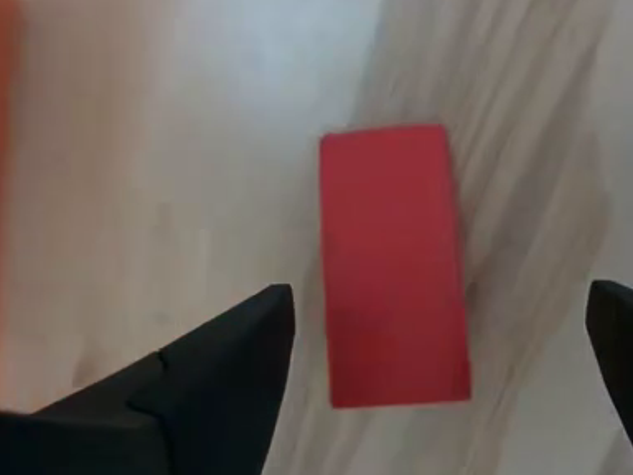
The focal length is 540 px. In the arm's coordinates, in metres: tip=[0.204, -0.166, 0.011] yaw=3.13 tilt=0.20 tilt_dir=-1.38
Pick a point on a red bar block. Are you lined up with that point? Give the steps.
Red bar block: pixel (389, 263)
Going straight down, the gripper lands at: (438, 298)
Error right in the image: about -0.011 m
Error up in the image: about 0.007 m
Image right, in the arm's axes = (cos(yaw), sin(yaw)) = (cos(3.13), sin(3.13)) = (-1.000, 0.012)
Image up, in the arm's axes = (-sin(yaw), cos(yaw)) = (-0.012, -1.000)
Move = error right * image right + error up * image up = -0.011 * (-1.000, 0.012) + 0.007 * (-0.012, -1.000) = (0.011, -0.007) m
Goal = tip + move = (0.204, -0.166) + (0.011, -0.007) = (0.215, -0.173) m
Distance to move = sqrt(0.011^2 + (-0.007)^2) = 0.013 m
Lined up (within 0.02 m)? 0.013 < 0.02, so yes
